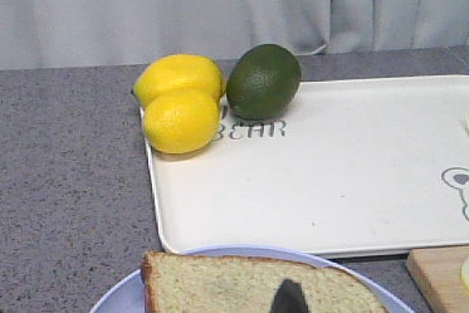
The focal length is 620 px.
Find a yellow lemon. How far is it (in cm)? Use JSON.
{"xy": [181, 121], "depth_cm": 54.2}
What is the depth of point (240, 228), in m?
0.49
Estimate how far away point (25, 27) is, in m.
0.69
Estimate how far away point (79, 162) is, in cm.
57.2
